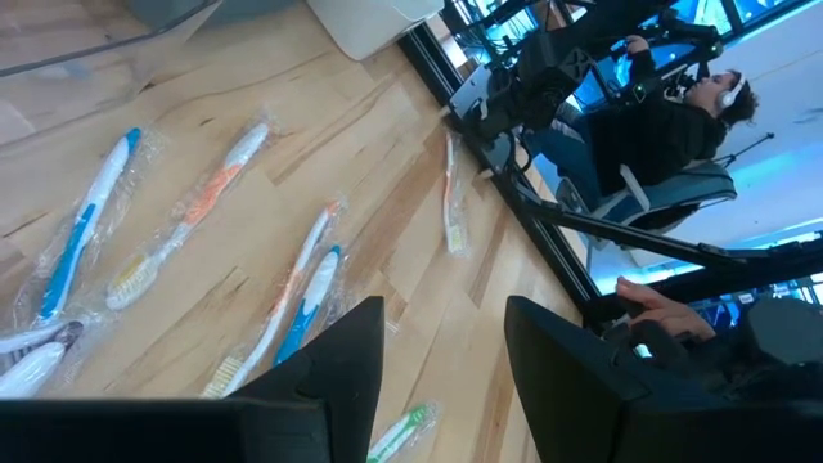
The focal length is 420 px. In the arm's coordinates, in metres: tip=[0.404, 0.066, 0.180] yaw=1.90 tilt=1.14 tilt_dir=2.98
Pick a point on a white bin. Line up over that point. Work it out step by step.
White bin: at (367, 23)
Where the gripper would land: (178, 407)
Gap right in the picture ≈ 0.052 m
Gap up in the picture ≈ 0.367 m
Picture right, in the arm's axes = (cos(yaw), sin(yaw)) = (cos(1.90), sin(1.90)) = (-0.323, 0.946)
Picture up, in the arm's axes = (-sin(yaw), cos(yaw)) = (-0.946, -0.323)
Move = gap right * picture right + gap up * picture up = 0.052 * (-0.323, 0.946) + 0.367 * (-0.946, -0.323) = (-0.364, -0.069) m
Target = tip + move = (0.404, 0.066) + (-0.364, -0.069) = (0.040, -0.003) m
Distance to move = sqrt((-0.364)^2 + (-0.069)^2) = 0.370 m
Lined up before moving (within 0.02 m)? 0.370 >= 0.02, so no
